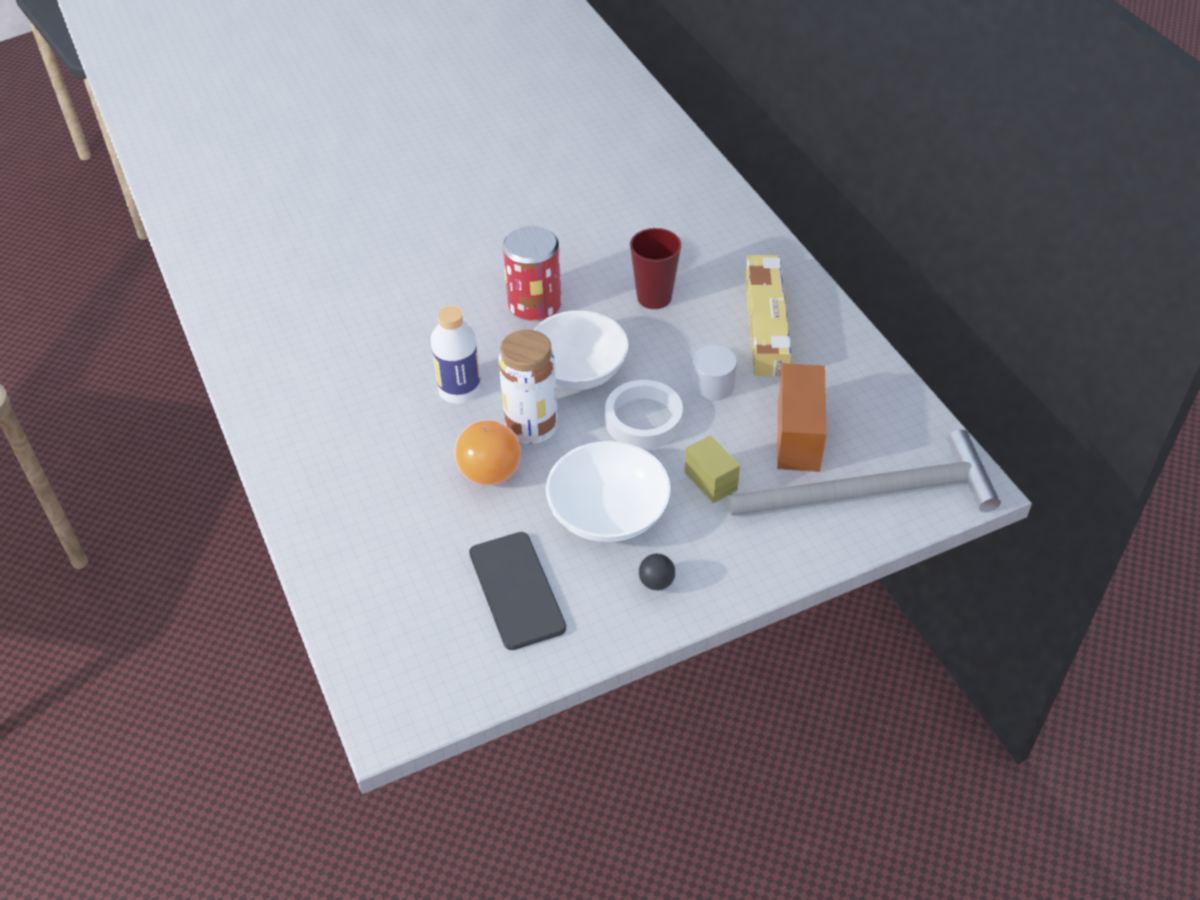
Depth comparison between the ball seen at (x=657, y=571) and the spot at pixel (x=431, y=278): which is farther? the spot at pixel (x=431, y=278)
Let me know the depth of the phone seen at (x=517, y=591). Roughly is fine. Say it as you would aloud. five feet
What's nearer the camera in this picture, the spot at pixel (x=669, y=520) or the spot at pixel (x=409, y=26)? the spot at pixel (x=669, y=520)
